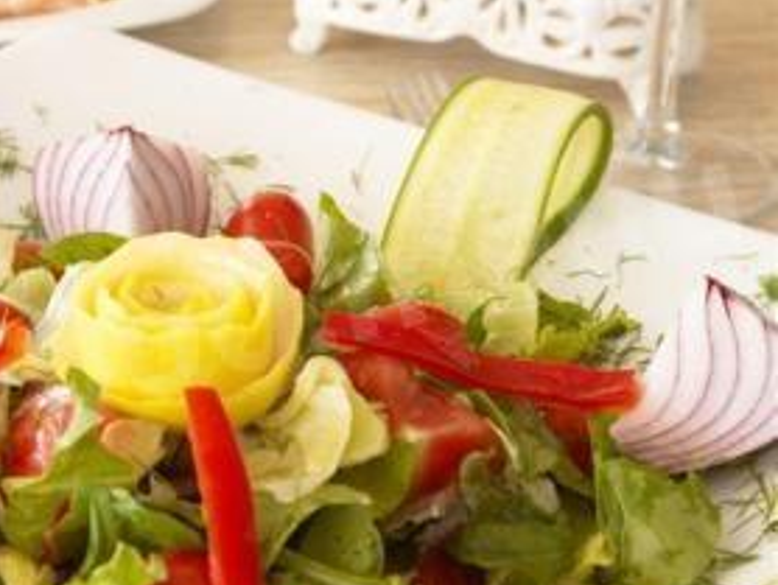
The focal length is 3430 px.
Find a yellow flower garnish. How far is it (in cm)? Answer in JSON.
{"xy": [183, 326], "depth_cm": 76.9}
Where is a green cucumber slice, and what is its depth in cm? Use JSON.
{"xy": [493, 188], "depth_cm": 89.9}
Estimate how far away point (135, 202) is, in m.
0.878
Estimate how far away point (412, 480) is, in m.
0.763
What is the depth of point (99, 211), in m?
0.884
